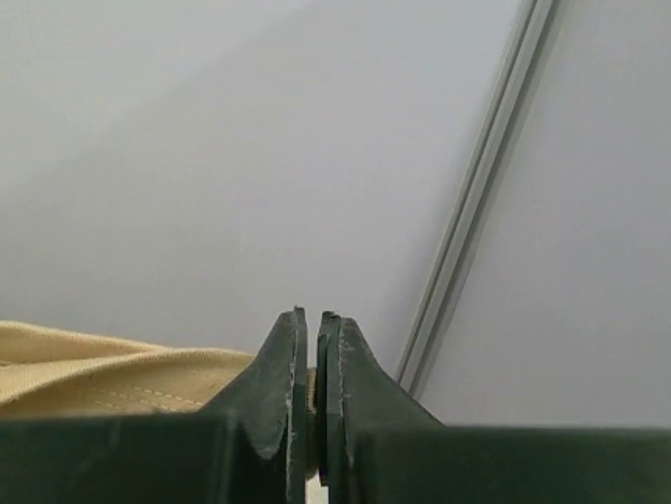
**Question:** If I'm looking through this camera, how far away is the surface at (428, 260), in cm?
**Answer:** Roughly 74.5 centimetres from the viewpoint.

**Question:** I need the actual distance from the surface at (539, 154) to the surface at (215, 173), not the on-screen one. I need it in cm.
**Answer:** Close to 33.4 centimetres.

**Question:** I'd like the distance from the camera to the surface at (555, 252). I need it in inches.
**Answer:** Close to 23.2 inches.

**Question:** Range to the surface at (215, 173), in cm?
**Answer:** Depth: 63.5 centimetres.

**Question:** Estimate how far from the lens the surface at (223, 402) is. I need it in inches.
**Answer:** It's about 3.5 inches away.

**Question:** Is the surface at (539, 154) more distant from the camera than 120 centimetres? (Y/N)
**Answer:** N

